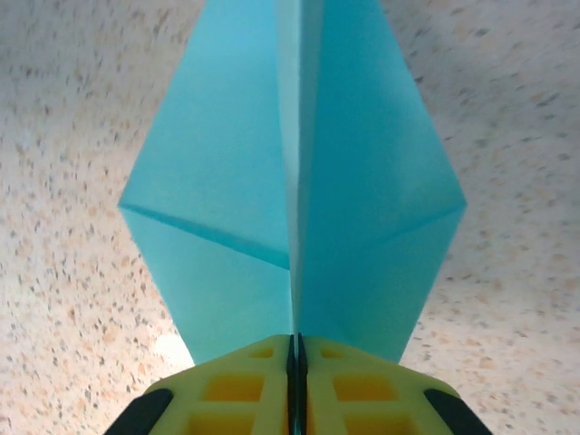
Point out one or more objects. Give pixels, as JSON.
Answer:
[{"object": "light-cyan paper plane", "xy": [299, 181]}]

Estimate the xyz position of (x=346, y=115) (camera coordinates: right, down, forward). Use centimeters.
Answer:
(1.4, -2.6, 8.7)

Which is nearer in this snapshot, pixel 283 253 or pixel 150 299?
pixel 283 253

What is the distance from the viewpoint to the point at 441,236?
8.6cm

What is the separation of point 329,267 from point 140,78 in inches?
4.62

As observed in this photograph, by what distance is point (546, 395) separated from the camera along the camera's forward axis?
0.423ft

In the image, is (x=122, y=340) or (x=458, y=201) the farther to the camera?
(x=122, y=340)

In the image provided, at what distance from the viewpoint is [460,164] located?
0.424 feet

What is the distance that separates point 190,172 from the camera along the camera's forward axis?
0.302ft

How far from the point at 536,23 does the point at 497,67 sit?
0.019 meters

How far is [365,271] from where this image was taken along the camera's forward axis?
0.091m

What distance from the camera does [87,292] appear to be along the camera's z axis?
0.158 m

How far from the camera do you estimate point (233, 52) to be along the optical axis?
0.092m

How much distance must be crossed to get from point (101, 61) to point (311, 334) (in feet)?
0.469

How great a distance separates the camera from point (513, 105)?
12.5 cm

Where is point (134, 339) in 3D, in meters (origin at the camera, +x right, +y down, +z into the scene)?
(-0.069, 0.052, 0.155)

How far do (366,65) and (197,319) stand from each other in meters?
0.080
